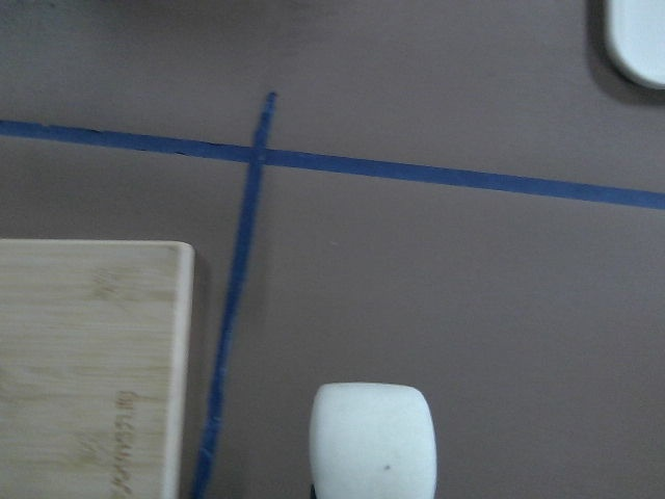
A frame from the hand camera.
If I'm looking through this camera, how far away is point (49, 353)?
A. 0.57 m B. 0.28 m C. 1.18 m D. 0.13 m
B
i need the depth for point (230, 305)
A. 0.29 m B. 0.56 m C. 2.03 m D. 1.06 m
A
Can you tell how far point (174, 101) is from the camera?
A. 0.18 m B. 0.30 m C. 0.06 m D. 0.10 m
B
How far does the camera sit from point (242, 377)?
A. 0.58 m B. 0.29 m
B
